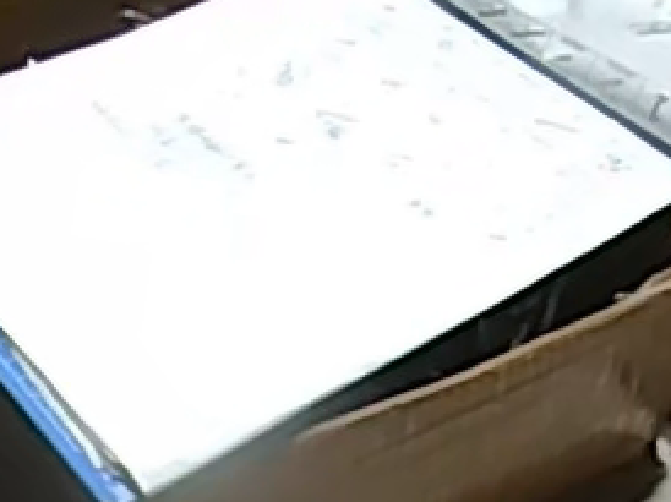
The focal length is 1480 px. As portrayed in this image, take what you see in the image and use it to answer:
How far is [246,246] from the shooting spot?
1.899ft

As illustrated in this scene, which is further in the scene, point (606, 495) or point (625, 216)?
point (606, 495)

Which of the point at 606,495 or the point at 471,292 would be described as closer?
the point at 471,292

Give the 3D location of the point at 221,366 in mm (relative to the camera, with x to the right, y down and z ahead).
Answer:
(-41, 41, 530)

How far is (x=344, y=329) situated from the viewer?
1.776ft

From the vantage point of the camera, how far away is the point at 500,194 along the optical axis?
600 mm

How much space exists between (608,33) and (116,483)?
0.986 feet

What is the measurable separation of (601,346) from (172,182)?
0.602ft

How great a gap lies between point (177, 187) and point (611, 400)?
0.650ft

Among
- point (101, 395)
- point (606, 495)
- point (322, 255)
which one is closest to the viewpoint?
point (101, 395)

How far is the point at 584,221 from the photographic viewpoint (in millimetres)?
585

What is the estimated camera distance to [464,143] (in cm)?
62.4

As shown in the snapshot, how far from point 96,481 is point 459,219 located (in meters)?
0.185

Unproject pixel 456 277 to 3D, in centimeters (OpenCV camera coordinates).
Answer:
(4.6, 1.0, 56.3)

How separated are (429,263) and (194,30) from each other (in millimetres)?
176

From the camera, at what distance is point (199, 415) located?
1.678 ft

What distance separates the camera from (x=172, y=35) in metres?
0.667

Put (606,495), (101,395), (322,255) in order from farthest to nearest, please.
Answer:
(606,495)
(322,255)
(101,395)

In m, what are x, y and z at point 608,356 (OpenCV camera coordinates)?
(0.108, 0.042, 0.588)

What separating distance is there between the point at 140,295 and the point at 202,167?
7.4 centimetres

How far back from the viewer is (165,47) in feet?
2.161

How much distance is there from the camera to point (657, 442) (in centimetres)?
68.1

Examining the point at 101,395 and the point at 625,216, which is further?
the point at 625,216
